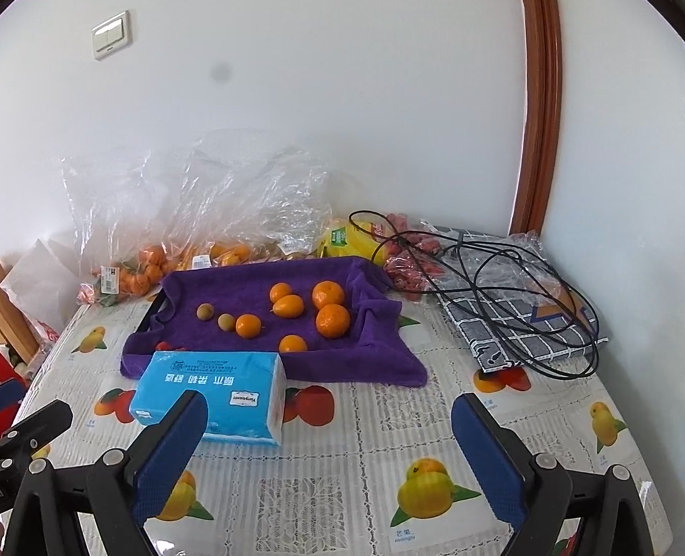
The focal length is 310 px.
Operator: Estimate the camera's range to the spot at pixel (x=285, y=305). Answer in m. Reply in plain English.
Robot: From the viewpoint of this photo, the spot at pixel (x=285, y=305) is 0.415 meters away.
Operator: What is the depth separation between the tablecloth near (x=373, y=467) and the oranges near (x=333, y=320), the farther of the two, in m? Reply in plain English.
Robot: The oranges near (x=333, y=320) is more remote from the camera than the tablecloth near (x=373, y=467) by 0.127 meters.
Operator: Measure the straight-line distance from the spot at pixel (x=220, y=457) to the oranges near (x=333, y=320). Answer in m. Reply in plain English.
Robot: The distance from the spot at pixel (x=220, y=457) to the oranges near (x=333, y=320) is 0.208 meters.
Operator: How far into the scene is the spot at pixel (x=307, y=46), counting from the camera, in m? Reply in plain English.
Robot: The distance from the camera to the spot at pixel (x=307, y=46) is 0.419 meters.
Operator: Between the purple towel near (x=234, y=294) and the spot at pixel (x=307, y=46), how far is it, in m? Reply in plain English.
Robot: The Euclidean distance from the spot at pixel (x=307, y=46) to the purple towel near (x=234, y=294) measures 0.452 meters.
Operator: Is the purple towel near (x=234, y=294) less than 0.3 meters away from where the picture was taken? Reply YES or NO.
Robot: NO
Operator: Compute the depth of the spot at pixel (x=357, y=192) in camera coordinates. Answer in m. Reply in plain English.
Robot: From the lens, the spot at pixel (x=357, y=192) is about 0.580 meters away.
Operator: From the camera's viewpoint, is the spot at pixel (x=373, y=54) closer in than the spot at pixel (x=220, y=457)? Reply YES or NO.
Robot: NO
